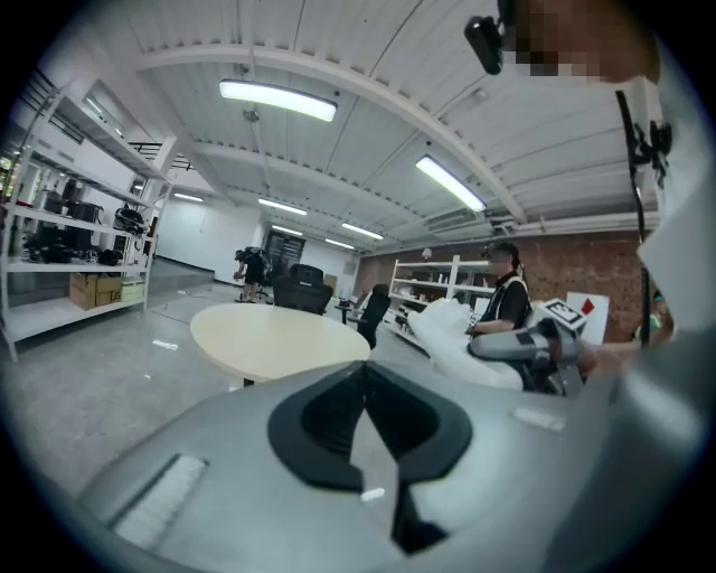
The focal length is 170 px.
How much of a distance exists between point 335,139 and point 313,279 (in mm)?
1690

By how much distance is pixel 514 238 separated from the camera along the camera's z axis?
207.3cm

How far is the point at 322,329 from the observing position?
93.1 cm

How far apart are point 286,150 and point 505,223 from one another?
321.4 cm

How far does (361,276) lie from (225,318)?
447.4 cm

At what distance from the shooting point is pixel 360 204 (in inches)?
125.61

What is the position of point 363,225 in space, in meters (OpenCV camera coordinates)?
(0.072, -1.444, 4.214)

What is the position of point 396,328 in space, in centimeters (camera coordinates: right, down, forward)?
(80.6, 104.4, 361.4)

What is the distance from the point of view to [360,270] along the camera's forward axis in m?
5.154

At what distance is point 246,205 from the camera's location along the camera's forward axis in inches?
137.33

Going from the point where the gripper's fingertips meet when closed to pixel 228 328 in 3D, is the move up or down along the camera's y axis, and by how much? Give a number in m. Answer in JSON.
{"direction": "down", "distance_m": 0.138}

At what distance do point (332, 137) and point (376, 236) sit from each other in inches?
100.19

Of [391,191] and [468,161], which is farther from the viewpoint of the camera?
[391,191]

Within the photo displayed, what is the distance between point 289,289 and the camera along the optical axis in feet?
3.753

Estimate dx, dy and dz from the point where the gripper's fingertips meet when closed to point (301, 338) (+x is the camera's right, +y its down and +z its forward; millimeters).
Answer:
(-275, 207, 613)

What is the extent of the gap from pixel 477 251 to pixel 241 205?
5277mm

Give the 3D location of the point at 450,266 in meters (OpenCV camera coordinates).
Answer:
(1.583, -0.256, 2.755)

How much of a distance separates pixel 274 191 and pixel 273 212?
0.779m

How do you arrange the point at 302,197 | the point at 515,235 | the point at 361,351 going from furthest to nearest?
the point at 302,197, the point at 515,235, the point at 361,351

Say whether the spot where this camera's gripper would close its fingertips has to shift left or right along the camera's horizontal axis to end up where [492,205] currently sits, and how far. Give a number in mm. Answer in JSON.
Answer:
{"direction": "right", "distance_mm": 1964}

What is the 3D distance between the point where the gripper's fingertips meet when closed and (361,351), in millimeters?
660

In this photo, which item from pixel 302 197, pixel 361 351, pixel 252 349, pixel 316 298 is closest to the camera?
pixel 252 349

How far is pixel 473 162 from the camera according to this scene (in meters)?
1.244

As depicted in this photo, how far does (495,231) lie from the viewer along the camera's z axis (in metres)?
2.242

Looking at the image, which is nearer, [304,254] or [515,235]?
[515,235]

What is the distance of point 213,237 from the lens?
10.806 feet

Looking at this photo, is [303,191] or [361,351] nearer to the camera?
[361,351]
